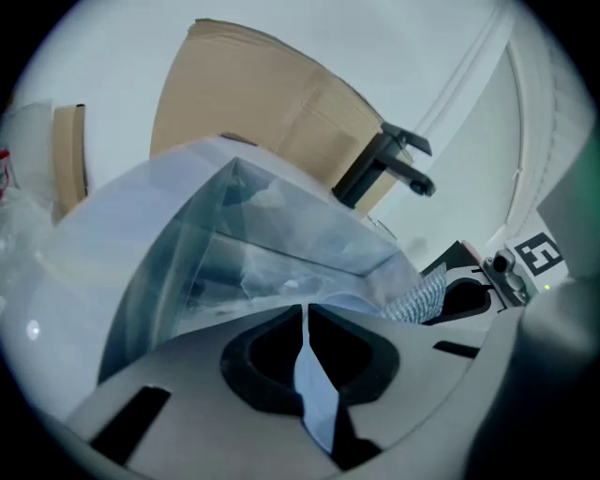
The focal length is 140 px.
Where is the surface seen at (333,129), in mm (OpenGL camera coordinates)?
(65, 226, -253)

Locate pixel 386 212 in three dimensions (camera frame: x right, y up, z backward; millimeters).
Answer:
(286, 84, -436)

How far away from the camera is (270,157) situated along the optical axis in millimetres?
225

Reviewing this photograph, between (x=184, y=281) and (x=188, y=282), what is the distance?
0.081ft

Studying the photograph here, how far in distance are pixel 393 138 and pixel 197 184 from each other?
0.28 m

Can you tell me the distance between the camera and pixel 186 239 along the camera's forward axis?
9.2 centimetres

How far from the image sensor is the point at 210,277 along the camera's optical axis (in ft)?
0.54

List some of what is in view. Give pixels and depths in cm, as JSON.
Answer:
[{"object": "scrubber", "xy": [419, 301], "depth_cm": 8.0}]

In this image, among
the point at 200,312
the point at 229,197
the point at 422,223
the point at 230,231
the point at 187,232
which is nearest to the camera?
the point at 187,232

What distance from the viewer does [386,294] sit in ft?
1.09

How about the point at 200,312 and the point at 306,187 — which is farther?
the point at 306,187

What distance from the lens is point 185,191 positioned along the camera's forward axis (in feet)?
0.23

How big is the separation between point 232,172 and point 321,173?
0.21 meters

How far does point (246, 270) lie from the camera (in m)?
0.20

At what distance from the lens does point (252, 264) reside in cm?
21.9

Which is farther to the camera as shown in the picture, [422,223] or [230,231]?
[422,223]

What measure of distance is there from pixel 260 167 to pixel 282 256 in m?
0.17

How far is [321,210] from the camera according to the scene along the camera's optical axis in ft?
0.72
